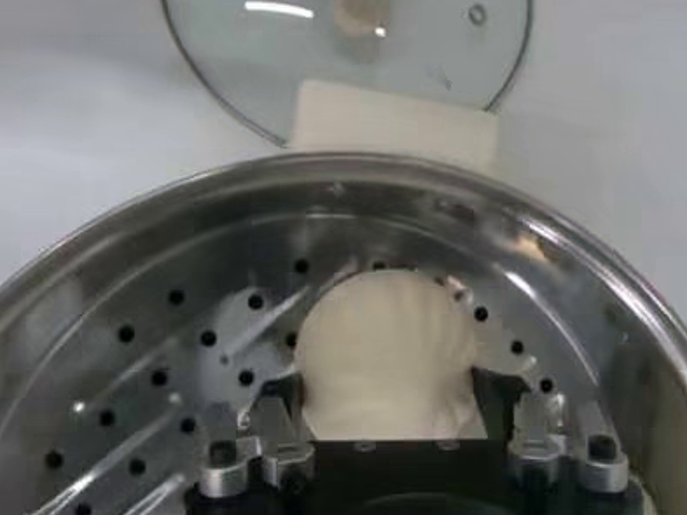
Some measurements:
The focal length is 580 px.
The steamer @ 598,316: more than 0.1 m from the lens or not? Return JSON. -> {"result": true}
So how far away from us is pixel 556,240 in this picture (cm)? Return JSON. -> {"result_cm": 19.5}
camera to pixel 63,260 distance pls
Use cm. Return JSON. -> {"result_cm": 17.8}
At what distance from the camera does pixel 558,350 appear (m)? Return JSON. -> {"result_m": 0.251}
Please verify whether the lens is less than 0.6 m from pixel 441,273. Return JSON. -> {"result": true}
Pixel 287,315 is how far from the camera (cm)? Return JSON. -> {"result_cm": 24.9}
